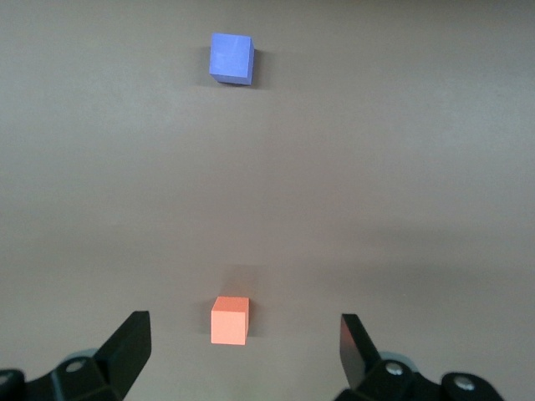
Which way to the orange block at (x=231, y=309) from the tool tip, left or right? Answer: left
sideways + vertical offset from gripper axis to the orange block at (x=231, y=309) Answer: left: 54mm and down: 178mm
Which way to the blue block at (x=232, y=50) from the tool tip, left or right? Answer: left
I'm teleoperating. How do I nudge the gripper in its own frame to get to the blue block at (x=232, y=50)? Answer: left: 42mm, up: 250mm and forward: 357mm
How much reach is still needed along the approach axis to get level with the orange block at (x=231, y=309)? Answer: about 391mm
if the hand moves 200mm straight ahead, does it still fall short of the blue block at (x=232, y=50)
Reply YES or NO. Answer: YES
